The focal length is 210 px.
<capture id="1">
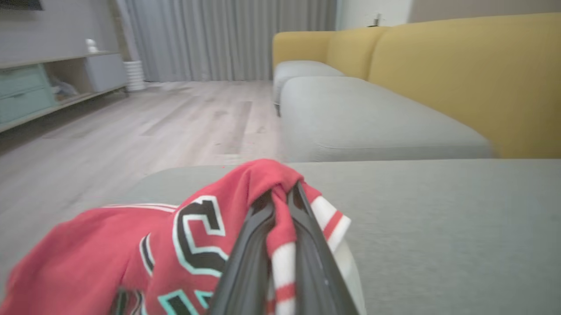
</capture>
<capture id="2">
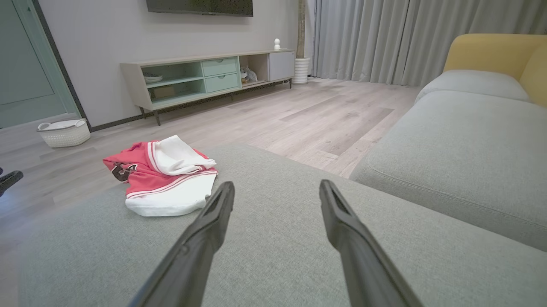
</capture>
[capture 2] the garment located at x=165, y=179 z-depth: 0.4 metres.
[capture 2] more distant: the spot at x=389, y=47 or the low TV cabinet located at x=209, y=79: The spot at x=389, y=47.
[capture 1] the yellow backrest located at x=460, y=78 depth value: 0.7 metres.
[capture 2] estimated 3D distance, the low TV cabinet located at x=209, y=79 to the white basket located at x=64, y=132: 1.2 metres.
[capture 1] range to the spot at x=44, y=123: 1.7 metres.
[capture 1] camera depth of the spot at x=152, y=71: 3.3 metres.
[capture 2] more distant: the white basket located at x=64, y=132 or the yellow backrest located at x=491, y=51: The yellow backrest.
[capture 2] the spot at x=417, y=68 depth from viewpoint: 2.9 metres.
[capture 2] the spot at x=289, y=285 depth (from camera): 0.2 metres.
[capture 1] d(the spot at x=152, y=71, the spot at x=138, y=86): 0.8 metres.
